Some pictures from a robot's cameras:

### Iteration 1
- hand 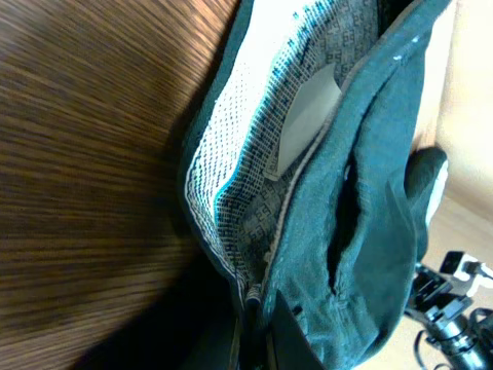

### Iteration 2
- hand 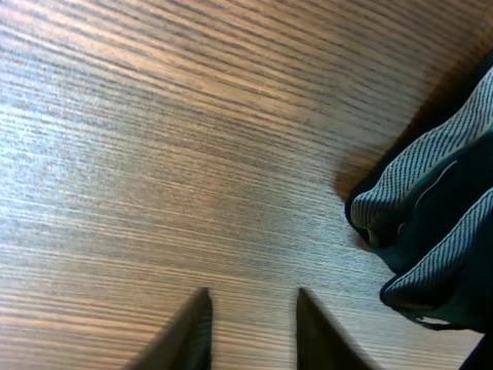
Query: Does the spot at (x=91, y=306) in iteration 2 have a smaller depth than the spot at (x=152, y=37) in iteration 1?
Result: No
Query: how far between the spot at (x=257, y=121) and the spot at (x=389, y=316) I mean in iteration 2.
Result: About 17 cm
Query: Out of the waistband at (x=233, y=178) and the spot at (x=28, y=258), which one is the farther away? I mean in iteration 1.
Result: The waistband at (x=233, y=178)
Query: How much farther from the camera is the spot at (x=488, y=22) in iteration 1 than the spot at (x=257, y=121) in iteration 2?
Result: 15 cm
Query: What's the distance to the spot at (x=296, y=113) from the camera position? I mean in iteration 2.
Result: About 12 cm
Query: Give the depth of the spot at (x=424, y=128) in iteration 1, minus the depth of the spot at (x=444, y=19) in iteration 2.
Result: 31 cm
